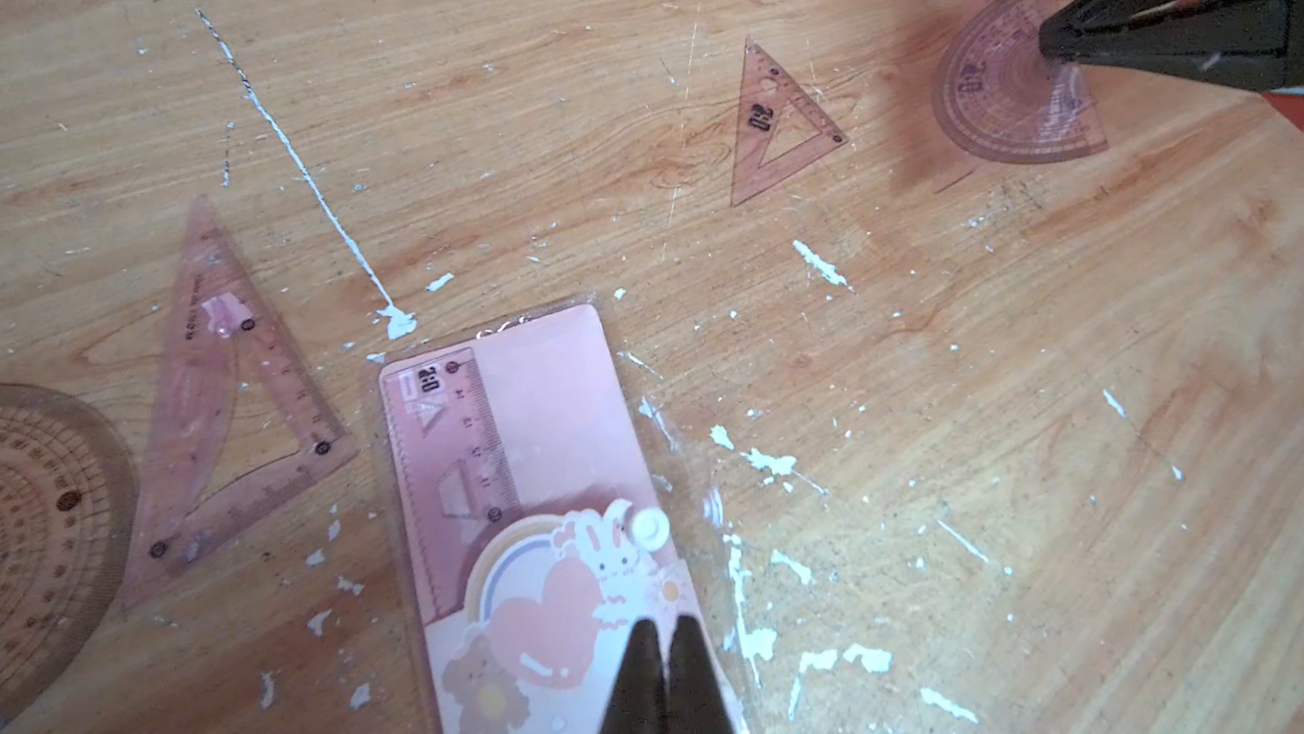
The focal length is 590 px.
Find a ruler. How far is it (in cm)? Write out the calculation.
Pixel: (225, 335)
Endpoints: (155, 401), (350, 435)
Apparent span = √((350 − 155)² + (435 − 401)²) = 198 px
True span ≈ 6.1 cm
Distance from the camera = focal length × true span / apparent span = 590 × 6.1 / 198 = 18.2 cm
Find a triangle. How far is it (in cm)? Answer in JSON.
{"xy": [776, 100], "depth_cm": 30.8}
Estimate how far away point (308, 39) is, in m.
0.268
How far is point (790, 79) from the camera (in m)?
0.317
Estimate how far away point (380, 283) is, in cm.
22.1
